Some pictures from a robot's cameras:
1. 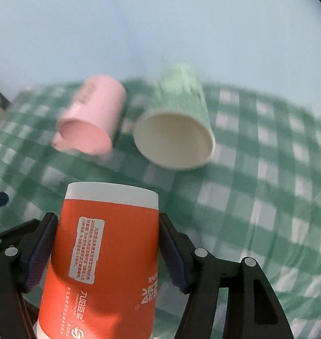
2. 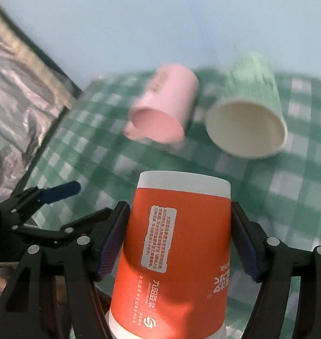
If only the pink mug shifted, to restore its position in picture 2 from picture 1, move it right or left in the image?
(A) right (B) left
A
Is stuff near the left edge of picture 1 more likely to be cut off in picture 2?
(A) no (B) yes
A
